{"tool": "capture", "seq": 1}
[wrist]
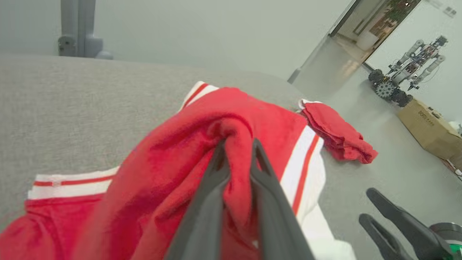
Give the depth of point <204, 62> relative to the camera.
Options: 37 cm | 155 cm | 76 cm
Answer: 76 cm
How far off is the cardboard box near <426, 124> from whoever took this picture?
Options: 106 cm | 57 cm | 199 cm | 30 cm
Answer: 199 cm
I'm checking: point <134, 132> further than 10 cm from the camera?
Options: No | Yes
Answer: Yes
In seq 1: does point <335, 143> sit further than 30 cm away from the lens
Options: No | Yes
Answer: Yes
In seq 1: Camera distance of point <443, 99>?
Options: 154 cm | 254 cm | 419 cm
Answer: 254 cm
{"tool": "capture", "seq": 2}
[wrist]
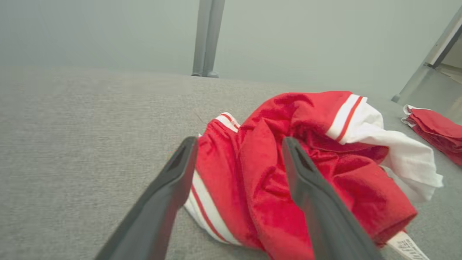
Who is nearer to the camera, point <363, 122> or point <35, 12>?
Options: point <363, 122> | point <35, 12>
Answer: point <363, 122>
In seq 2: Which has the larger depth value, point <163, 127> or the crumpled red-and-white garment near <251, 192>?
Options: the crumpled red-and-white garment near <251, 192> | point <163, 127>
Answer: point <163, 127>
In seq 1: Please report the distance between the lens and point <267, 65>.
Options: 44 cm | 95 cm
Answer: 95 cm
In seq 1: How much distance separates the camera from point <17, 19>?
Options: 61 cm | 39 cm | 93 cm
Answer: 39 cm
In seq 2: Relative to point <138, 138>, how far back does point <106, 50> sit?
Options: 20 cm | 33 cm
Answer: 33 cm
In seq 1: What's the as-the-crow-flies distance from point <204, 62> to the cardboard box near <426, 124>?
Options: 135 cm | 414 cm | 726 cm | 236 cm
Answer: 236 cm
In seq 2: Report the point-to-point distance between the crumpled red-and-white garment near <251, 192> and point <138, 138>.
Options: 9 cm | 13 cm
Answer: 13 cm
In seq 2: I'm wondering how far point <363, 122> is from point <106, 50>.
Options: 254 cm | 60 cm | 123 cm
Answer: 60 cm
